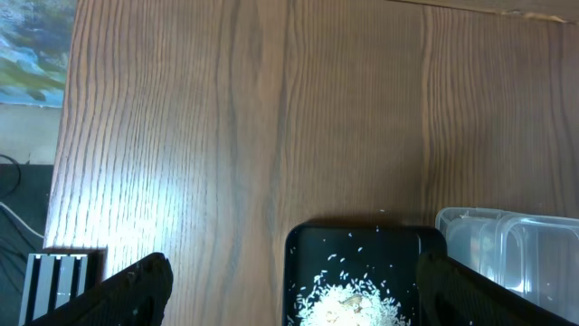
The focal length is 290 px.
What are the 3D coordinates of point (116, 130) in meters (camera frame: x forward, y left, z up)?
(0.349, 0.210, 0.039)

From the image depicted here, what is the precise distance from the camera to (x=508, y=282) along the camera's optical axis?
0.383 meters

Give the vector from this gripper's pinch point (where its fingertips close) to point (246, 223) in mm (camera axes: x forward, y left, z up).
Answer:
(261, 54, -38)

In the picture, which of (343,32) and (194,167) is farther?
(343,32)

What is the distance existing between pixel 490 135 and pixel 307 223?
0.286m

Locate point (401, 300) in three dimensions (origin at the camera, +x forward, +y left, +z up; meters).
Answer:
(0.364, -0.137, -0.170)

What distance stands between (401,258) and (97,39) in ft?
1.528

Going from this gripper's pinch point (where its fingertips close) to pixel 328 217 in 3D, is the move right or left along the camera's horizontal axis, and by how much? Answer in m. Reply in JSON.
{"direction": "right", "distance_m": 0.047}

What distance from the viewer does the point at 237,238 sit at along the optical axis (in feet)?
1.157

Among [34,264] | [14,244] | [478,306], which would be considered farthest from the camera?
[14,244]

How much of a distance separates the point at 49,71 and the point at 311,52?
79.4 centimetres

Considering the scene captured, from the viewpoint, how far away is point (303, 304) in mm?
351

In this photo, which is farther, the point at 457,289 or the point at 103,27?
the point at 103,27

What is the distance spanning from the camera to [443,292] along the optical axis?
0.080 meters

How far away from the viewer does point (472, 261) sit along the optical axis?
33.9 cm

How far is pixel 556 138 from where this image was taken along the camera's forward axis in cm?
41.9

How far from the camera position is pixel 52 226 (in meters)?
0.330

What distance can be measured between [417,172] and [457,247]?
10.3cm

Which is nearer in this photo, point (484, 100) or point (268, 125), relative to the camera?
point (268, 125)

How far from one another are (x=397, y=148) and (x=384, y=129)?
3.1 cm

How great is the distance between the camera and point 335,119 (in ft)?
1.253

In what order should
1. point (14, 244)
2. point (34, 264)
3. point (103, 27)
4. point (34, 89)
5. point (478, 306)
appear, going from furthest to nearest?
point (14, 244), point (34, 89), point (103, 27), point (34, 264), point (478, 306)

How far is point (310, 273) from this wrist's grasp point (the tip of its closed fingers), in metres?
0.280

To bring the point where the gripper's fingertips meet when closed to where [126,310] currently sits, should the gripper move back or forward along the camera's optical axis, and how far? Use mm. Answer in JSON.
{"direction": "back", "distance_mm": 21}

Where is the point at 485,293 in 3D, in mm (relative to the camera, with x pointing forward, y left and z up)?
(64, -43, -29)

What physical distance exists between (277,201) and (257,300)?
0.390 feet

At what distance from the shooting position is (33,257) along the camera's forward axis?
0.310m
